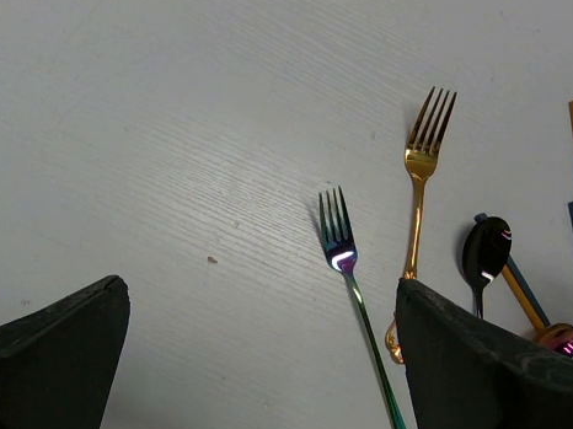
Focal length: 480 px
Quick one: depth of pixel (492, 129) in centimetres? 39.2
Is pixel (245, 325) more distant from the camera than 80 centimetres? No
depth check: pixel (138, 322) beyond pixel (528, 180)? No
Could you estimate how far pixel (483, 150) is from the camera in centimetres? 38.8
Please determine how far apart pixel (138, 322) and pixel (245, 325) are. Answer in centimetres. 7.1
